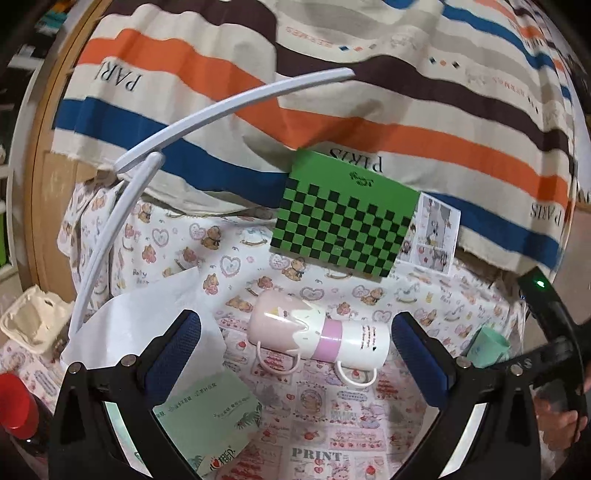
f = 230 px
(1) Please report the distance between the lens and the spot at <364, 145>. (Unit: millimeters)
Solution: 363 millimeters
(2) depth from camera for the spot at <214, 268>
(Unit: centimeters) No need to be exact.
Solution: 33 centimeters
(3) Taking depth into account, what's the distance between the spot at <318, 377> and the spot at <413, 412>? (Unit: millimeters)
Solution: 154 millimeters
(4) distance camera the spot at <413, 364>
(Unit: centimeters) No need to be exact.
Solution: 8 centimeters
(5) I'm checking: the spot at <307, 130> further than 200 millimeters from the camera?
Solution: Yes
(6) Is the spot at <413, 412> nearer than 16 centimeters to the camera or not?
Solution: No
